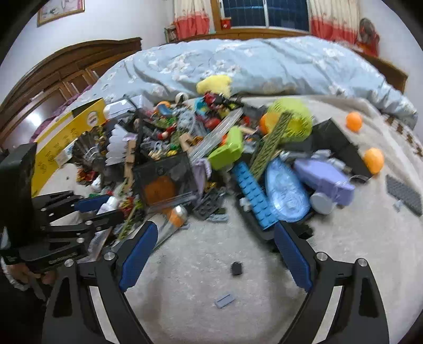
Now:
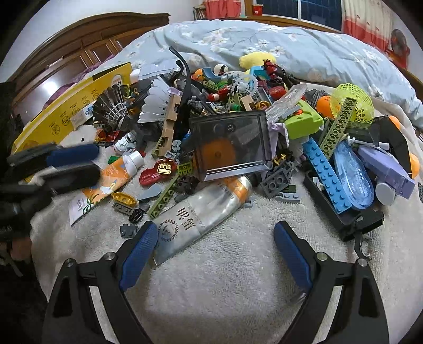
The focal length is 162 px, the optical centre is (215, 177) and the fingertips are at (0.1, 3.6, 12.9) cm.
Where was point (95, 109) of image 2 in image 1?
[73, 152]
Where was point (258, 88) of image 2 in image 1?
[196, 123]
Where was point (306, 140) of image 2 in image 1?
[230, 168]
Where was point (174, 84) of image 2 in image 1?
[133, 126]
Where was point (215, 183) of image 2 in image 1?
[159, 213]
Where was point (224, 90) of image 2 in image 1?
[171, 127]
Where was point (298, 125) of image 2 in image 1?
[218, 157]
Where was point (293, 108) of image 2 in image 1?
[219, 139]
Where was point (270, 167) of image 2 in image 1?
[199, 196]
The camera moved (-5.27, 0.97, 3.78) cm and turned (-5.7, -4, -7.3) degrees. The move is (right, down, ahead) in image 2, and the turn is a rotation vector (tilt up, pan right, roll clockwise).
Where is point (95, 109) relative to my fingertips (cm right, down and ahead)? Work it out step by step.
In image 1: (73, 152)
Lens distortion: too large to triangulate
Depth by eye ~ 19.2 cm
Right of the camera ~ -19.6 cm
Down from the camera ~ -11.1 cm
Offset = (right, down, depth) - fingertips = (-19.6, -11.1, 19.2) - (0.1, 3.6, 12.9) = (-19.7, -14.7, 6.3) cm
Would closing now pinch that exact spot? no
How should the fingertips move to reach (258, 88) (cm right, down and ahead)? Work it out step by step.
In image 1: (196, 123)
Lens distortion: too large to triangulate
Depth by eye ~ 16.9 cm
Right of the camera ~ 5.2 cm
Down from the camera ~ -10.7 cm
Offset = (right, down, depth) - fingertips = (5.2, -10.7, 16.9) - (0.1, 3.6, 12.9) = (5.1, -14.3, 4.0) cm
Would closing now pinch that exact spot? no
